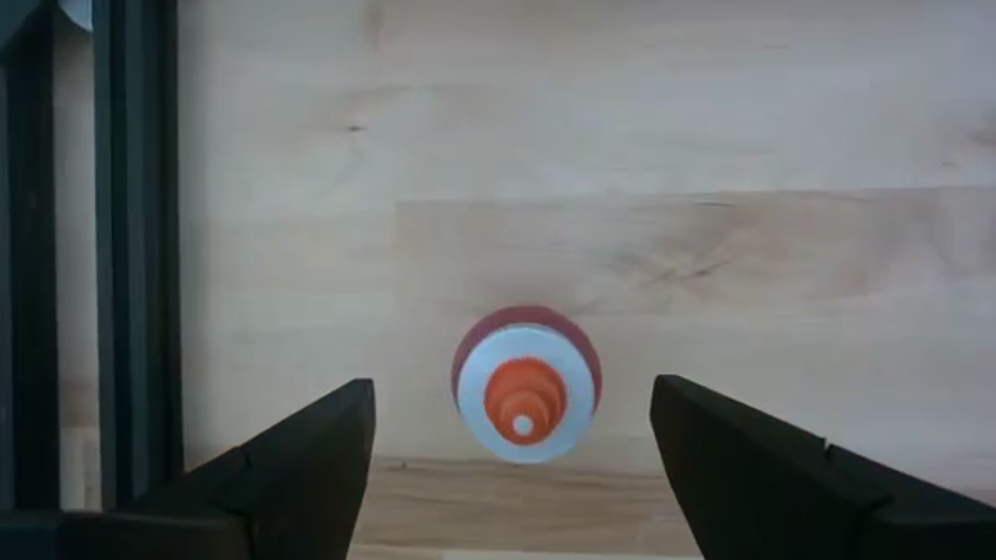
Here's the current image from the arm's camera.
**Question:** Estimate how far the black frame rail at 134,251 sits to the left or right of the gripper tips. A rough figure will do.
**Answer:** left 14 centimetres

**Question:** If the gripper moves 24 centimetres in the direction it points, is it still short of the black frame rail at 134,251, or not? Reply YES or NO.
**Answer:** NO

